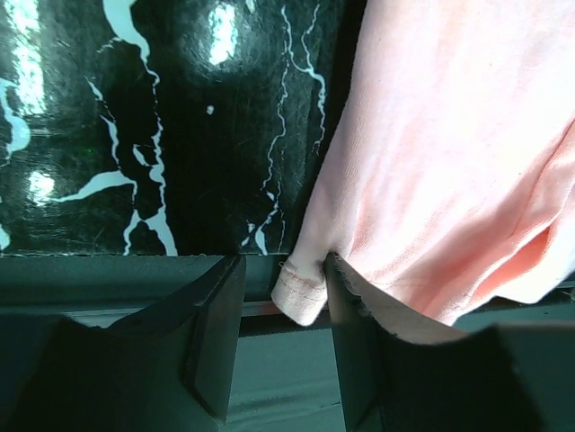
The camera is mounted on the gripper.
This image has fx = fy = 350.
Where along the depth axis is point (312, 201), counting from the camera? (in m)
0.130
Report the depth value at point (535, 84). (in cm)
13.0
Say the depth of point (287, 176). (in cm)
12.3
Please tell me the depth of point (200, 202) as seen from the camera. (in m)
0.117
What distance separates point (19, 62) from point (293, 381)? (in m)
0.172
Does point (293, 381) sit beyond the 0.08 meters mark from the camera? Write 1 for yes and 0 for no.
1
